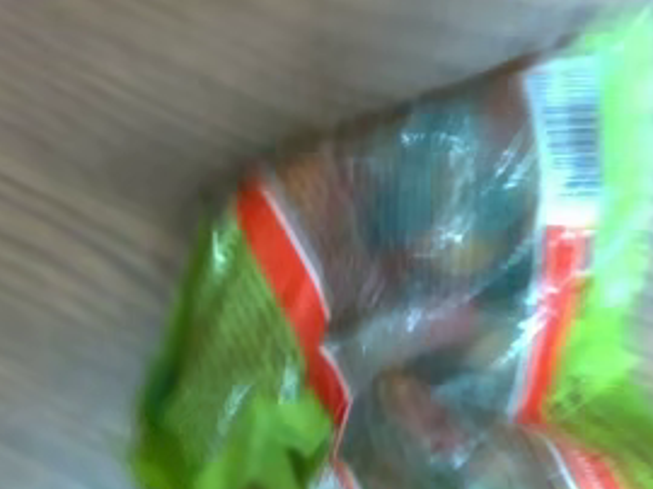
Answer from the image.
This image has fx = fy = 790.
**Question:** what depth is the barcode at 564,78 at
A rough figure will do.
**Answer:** 17 cm

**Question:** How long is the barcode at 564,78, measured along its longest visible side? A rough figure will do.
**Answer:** 4 cm

